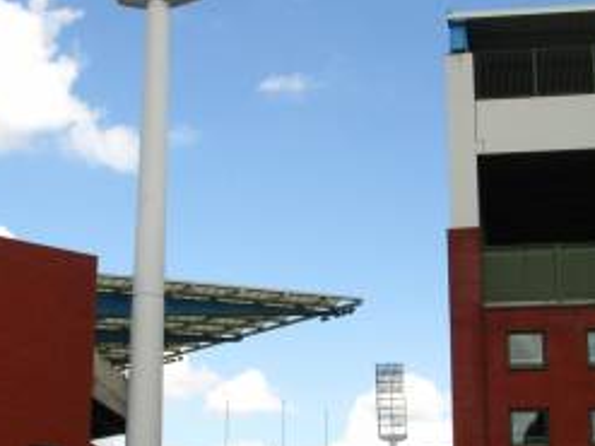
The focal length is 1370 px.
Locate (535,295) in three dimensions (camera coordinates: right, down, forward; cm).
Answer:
(718, 218, 4171)

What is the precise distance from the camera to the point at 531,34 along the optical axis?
4547 centimetres

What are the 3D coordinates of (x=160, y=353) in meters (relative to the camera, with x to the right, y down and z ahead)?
(-5.48, 5.19, 54.53)

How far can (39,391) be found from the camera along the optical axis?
57632mm

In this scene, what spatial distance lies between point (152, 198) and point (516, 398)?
1995 cm

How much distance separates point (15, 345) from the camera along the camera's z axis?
5732 cm

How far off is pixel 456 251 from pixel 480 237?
2.97 feet

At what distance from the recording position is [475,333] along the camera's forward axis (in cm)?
4130

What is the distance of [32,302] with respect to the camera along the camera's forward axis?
58.3 metres

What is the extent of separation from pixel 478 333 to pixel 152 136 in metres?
19.8

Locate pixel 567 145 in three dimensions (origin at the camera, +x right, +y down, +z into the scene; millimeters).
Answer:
(8375, -2392, 43118)

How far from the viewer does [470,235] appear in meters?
42.2

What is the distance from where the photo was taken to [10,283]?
5773cm

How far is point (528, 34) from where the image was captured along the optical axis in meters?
45.4

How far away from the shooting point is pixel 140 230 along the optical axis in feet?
181
